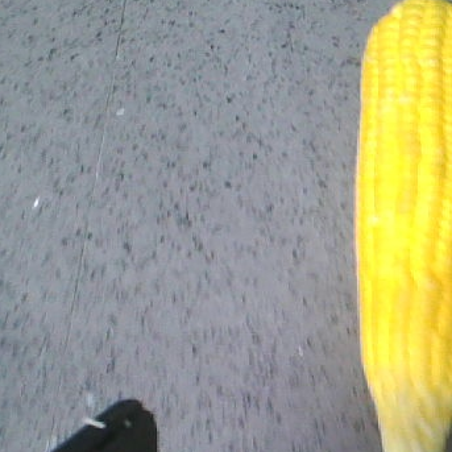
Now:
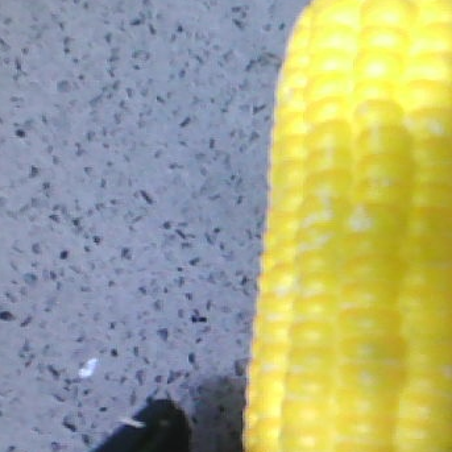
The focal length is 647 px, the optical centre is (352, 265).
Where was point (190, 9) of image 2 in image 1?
[311, 39]
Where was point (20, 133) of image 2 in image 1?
[229, 99]
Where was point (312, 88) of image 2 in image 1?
[380, 54]
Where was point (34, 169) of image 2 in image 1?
[237, 115]
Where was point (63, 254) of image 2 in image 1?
[253, 153]
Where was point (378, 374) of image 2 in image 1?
[411, 154]
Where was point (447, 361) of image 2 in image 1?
[438, 149]
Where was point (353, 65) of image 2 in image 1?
[397, 42]
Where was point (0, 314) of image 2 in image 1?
[225, 180]
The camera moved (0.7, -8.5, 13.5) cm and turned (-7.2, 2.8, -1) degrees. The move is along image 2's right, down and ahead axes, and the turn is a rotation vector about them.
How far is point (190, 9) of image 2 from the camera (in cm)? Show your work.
Same point in image 1: (311, 39)
Lens distortion: small
With the camera's turn undone = (311, 39) rotated by (7.2, -2.8, 1) degrees = (281, -59)
Parallax in x = 281 - 190 = 91 px
Pixels from centre = 281 - 352 = -71 px
Depth = (focal length * move right - pixels from centre * move ahead) / parallax = (647 * 0.7 - (-71) * 13.5) / 91 = (452.9 - (-958.5)) / 91 = 1411.4 / 91 = 15.5 cm
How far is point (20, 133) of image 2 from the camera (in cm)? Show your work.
Same point in image 1: (229, 99)
Lens distortion: small
With the camera's turn undone = (229, 99) rotated by (7.2, -2.8, 1) degrees = (194, 4)
Parallax in x = 194 - 20 = 174 px
Pixels from centre = 194 - 352 = -158 px
Depth = (focal length * move right - pixels from centre * move ahead) / parallax = (647 * 0.7 - (-158) * 13.5) / 174 = (452.9 - (-2133)) / 174 = 2585.9 / 174 = 14.9 cm
